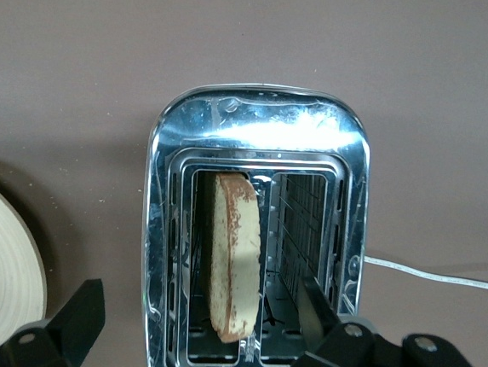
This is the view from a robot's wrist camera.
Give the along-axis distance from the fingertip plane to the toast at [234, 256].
about 0.015 m
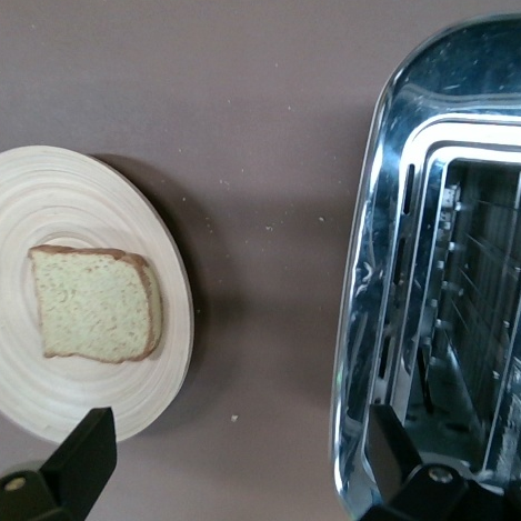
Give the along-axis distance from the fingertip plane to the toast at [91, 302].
about 0.251 m
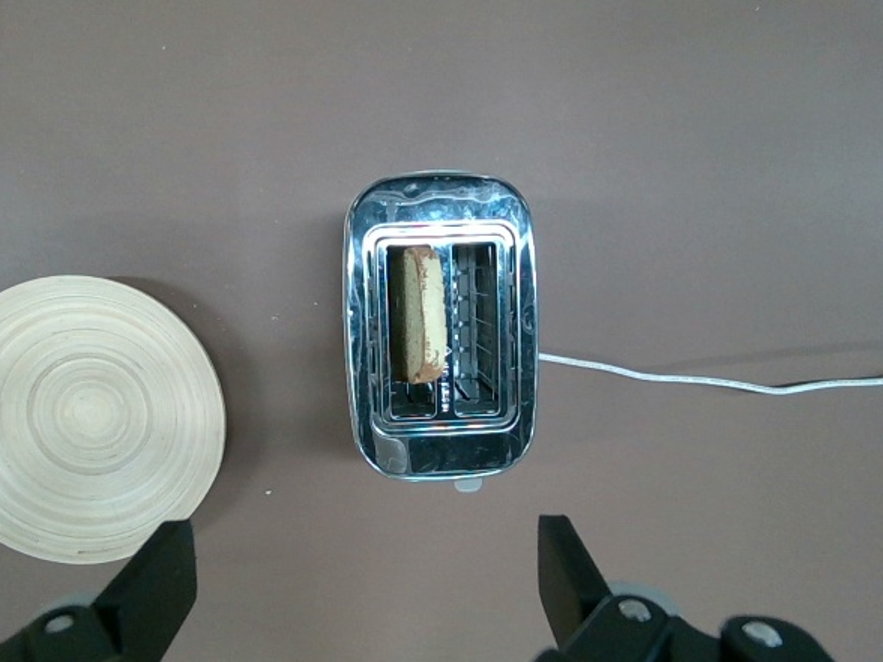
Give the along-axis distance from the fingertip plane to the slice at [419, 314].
about 0.271 m
